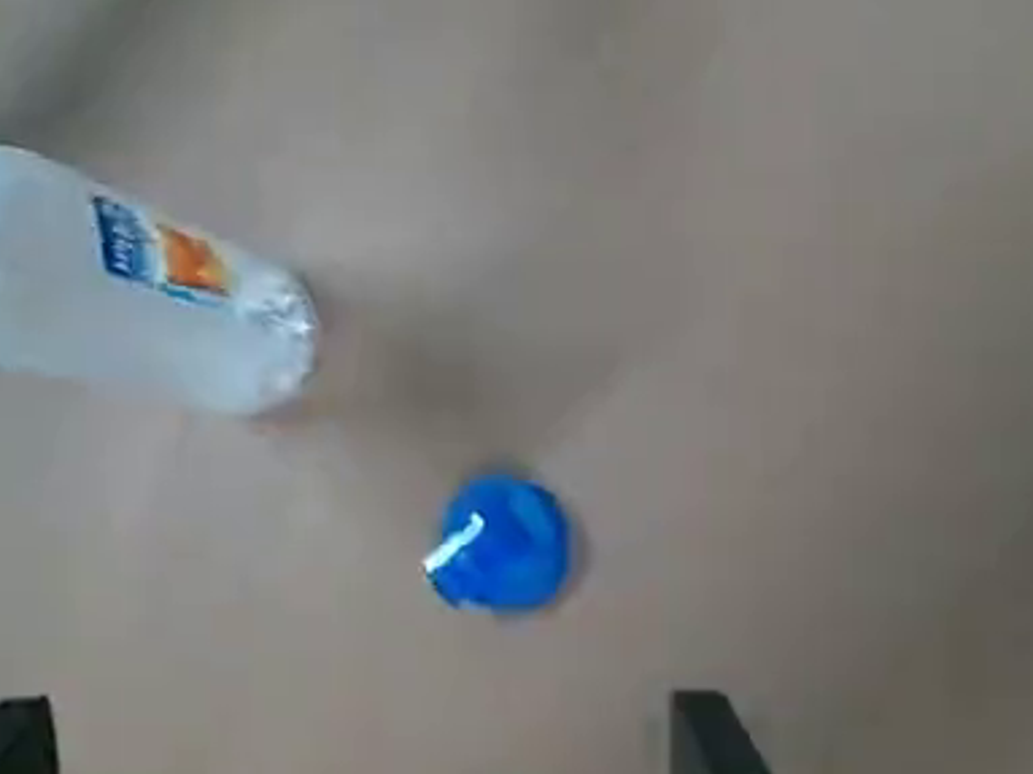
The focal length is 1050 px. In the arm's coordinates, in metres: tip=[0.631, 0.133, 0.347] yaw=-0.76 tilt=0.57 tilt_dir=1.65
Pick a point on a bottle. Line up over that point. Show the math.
Bottle: at (9, 260)
Where the gripper would land: (748, 631)
Offset right in the picture ≈ -0.229 m
Offset up in the picture ≈ 0.142 m
Picture right, in the arm's axes = (cos(yaw), sin(yaw)) = (cos(-0.76), sin(-0.76)) = (0.725, -0.689)
Picture up, in the arm's axes = (-sin(yaw), cos(yaw)) = (0.689, 0.725)
Move = offset right * picture right + offset up * picture up = -0.229 * (0.725, -0.689) + 0.142 * (0.689, 0.725) = (-0.068, 0.261) m
Target = tip + move = (0.631, 0.133) + (-0.068, 0.261) = (0.563, 0.394) m
Distance to move = sqrt((-0.068)^2 + 0.261^2) = 0.270 m
Already lined up (within 0.02 m)? 0.270 >= 0.02, so no
